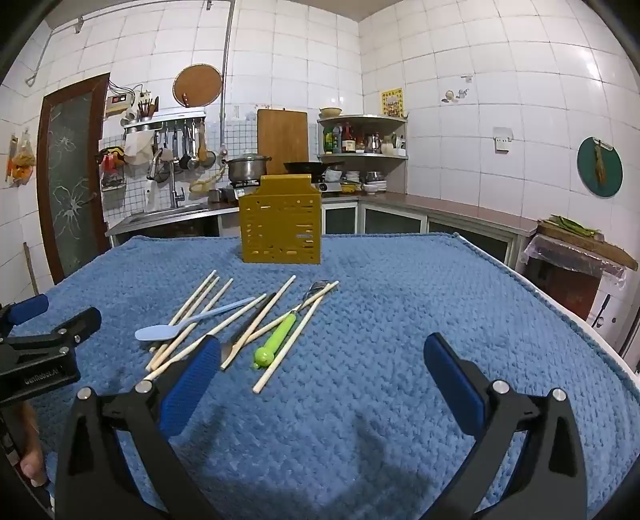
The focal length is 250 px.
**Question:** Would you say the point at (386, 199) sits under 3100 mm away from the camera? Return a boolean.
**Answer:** True

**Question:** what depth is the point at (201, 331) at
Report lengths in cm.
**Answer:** 25.7 cm.

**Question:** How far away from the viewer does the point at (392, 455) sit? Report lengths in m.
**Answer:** 0.127 m.

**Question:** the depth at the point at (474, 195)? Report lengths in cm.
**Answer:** 141.1 cm.

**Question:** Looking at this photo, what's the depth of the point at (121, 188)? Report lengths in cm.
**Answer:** 122.0 cm.

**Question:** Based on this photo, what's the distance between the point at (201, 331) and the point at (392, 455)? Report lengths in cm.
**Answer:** 23.6 cm.

